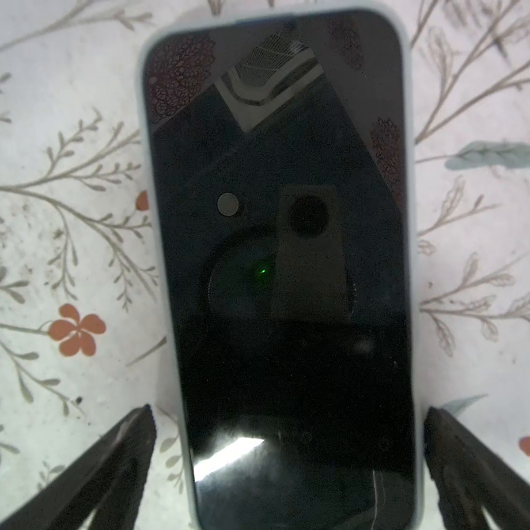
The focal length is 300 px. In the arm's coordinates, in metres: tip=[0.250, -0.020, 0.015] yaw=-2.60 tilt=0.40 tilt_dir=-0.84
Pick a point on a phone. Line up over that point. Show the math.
Phone: pixel (277, 118)
Spot straight below the gripper: (288, 426)
Offset right in the picture ≈ -0.001 m
Offset up in the picture ≈ 0.087 m
Picture right, in the arm's axes = (cos(yaw), sin(yaw)) = (cos(-2.60), sin(-2.60)) = (-0.857, -0.516)
Picture up, in the arm's axes = (-sin(yaw), cos(yaw)) = (0.516, -0.857)
Move = offset right × picture right + offset up × picture up = -0.001 × (-0.857, -0.516) + 0.087 × (0.516, -0.857) = (0.046, -0.074) m
New position = tip + move = (0.250, -0.020) + (0.046, -0.074) = (0.296, -0.094) m
Distance to move = √(0.046² + (-0.074)²) = 0.087 m
Lined up to begin with (within 0.02 m)? 0.087 ≥ 0.02, so no
